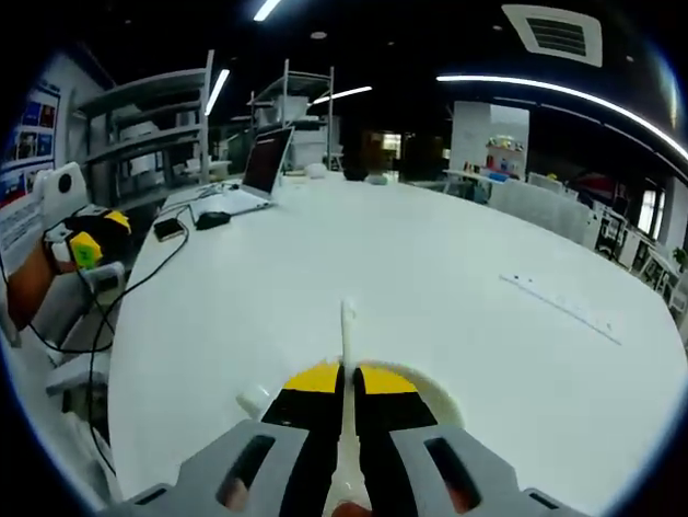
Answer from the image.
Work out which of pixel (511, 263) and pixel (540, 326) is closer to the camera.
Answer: pixel (540, 326)
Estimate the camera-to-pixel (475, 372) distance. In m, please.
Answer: around 0.180 metres
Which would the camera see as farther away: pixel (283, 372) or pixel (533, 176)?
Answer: pixel (533, 176)
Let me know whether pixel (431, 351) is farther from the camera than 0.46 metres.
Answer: no
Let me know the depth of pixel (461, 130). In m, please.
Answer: around 4.373 metres
